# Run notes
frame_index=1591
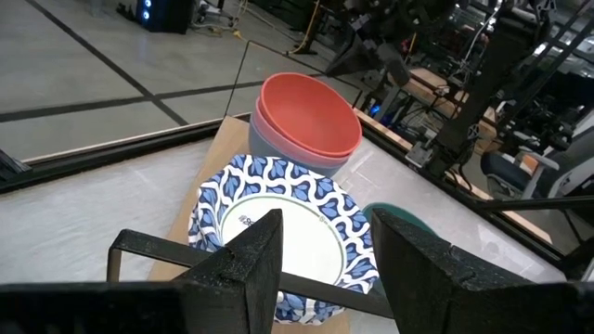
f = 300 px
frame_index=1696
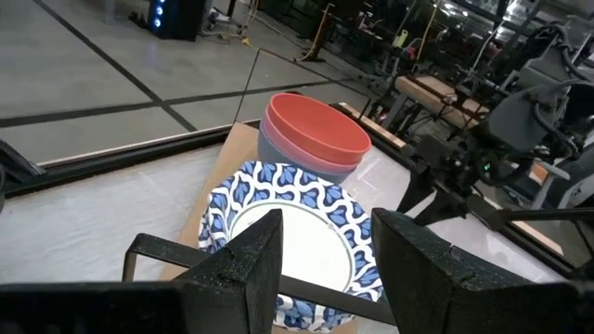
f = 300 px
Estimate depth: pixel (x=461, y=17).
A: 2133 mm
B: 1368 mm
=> A
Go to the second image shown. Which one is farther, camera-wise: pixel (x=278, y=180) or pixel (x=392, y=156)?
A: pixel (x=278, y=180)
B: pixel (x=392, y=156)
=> B
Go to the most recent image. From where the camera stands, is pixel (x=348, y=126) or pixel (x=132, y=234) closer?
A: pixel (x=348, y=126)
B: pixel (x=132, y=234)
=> B
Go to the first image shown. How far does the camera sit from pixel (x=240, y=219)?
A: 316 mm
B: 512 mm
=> A
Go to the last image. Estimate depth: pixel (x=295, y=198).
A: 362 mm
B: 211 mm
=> A
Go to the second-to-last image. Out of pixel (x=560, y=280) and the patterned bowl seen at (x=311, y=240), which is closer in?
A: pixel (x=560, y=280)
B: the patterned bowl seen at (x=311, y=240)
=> B
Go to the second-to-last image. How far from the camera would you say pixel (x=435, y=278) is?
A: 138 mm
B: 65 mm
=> B
